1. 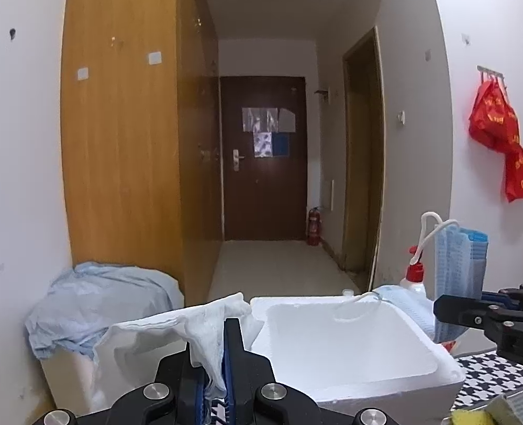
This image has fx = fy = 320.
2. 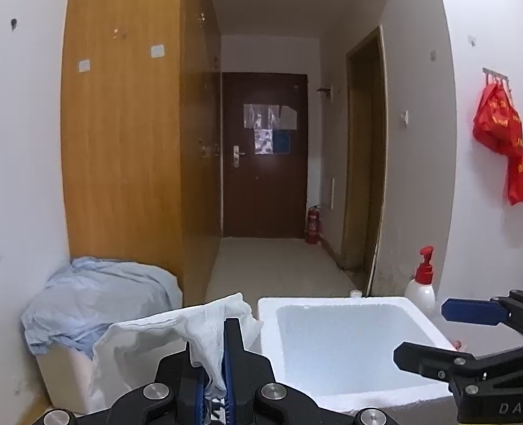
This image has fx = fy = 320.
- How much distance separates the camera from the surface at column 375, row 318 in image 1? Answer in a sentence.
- The surface at column 375, row 318 in image 1 is at a depth of 0.35 m.
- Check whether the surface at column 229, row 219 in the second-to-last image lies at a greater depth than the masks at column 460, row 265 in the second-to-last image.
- yep
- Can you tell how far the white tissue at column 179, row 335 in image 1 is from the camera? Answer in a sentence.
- Along the camera's viewing axis, the white tissue at column 179, row 335 in image 1 is 0.10 m out.
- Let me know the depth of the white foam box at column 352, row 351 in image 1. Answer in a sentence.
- The depth of the white foam box at column 352, row 351 in image 1 is 0.35 m.
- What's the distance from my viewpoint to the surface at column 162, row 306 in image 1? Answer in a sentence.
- From where the picture was taken, the surface at column 162, row 306 in image 1 is about 1.25 m away.
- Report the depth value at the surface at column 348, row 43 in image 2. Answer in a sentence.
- From where the picture was taken, the surface at column 348, row 43 in image 2 is about 2.66 m away.
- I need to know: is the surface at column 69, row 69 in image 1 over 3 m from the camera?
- nope
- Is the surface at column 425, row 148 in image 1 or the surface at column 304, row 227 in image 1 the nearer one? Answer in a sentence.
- Out of the surface at column 425, row 148 in image 1 and the surface at column 304, row 227 in image 1, closest to the camera is the surface at column 425, row 148 in image 1.
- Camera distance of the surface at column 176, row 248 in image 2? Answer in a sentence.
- The estimated depth of the surface at column 176, row 248 in image 2 from the camera is 1.41 m.
